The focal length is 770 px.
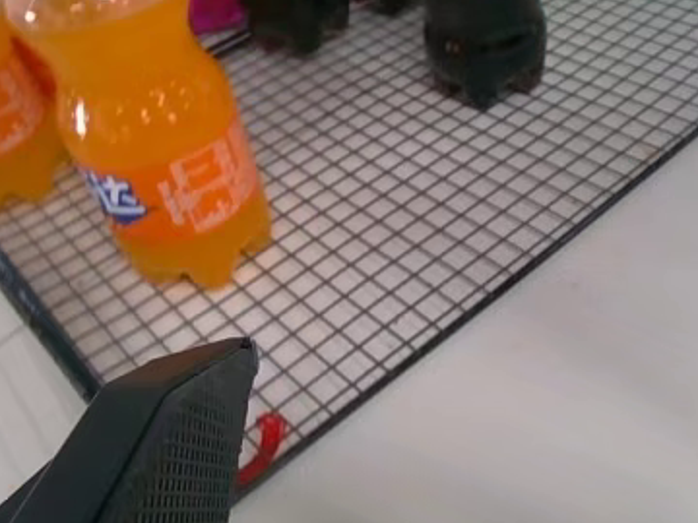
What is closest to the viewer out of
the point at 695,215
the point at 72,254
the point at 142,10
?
the point at 142,10

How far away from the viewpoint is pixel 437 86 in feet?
1.289

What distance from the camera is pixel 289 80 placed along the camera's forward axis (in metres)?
0.421

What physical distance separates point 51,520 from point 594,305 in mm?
231

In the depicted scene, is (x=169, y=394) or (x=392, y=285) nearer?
(x=169, y=394)

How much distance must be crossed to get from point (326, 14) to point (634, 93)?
17.0cm

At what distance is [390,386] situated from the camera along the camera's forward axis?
260 millimetres

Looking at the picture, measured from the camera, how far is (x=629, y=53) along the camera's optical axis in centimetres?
38.2

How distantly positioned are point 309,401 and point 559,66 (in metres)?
0.228

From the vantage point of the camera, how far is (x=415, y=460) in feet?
0.777

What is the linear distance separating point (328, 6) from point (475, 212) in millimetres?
167

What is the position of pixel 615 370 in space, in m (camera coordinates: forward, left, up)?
(0.243, -0.088, -0.036)

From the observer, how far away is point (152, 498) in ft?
0.237

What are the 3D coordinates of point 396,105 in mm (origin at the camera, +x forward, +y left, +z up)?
(386, -24, 79)

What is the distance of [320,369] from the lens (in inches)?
10.68

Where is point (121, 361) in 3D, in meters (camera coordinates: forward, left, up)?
(0.296, 0.084, -0.038)

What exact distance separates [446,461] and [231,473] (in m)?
0.150

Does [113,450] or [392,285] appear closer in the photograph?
[113,450]

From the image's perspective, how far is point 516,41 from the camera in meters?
0.347

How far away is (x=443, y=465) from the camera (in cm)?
23.3

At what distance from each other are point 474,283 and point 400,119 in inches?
4.82

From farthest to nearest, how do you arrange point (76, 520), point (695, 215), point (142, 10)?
point (695, 215) → point (142, 10) → point (76, 520)

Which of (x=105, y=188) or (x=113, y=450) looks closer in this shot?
(x=113, y=450)
